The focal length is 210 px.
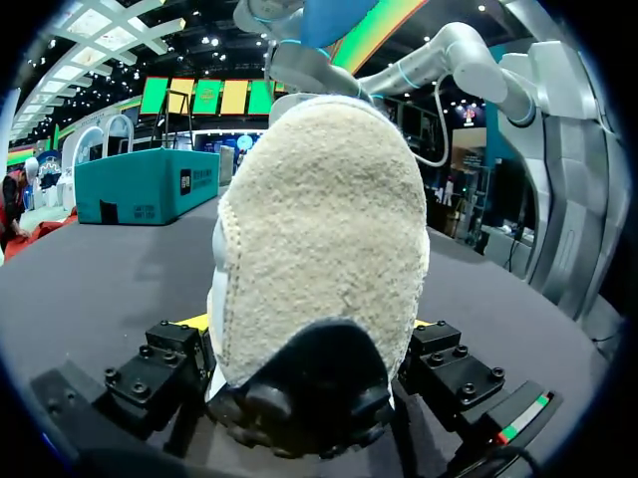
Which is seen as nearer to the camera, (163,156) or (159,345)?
(159,345)

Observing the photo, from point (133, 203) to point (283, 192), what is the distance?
404mm

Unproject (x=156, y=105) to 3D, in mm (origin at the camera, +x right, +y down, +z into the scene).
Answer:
(-4512, -3856, 3872)

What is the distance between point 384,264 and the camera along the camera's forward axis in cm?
5.2

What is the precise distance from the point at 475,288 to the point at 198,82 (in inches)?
285.16

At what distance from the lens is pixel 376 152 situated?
0.174ft

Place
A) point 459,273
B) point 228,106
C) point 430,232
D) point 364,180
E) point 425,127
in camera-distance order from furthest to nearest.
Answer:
1. point 228,106
2. point 425,127
3. point 430,232
4. point 459,273
5. point 364,180

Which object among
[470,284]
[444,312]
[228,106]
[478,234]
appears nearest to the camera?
[444,312]

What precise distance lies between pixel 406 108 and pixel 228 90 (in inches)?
210.04

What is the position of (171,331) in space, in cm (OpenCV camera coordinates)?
(-5.4, 3.5, 6.2)

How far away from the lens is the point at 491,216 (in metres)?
1.394

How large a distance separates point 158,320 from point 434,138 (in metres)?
3.056

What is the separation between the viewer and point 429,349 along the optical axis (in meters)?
0.061

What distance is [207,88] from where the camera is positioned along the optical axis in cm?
450.4

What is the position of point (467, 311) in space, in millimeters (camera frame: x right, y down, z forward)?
(155, 73, 161)

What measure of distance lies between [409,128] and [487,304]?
2.676 meters

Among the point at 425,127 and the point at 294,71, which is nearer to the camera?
the point at 294,71

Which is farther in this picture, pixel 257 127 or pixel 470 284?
pixel 257 127

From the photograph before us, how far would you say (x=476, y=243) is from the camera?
5.405 ft

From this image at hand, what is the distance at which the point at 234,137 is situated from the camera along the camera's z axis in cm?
548.1

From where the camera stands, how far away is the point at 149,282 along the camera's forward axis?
0.157 metres

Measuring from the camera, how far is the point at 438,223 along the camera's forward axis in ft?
9.292

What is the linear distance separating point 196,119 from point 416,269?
6899 mm
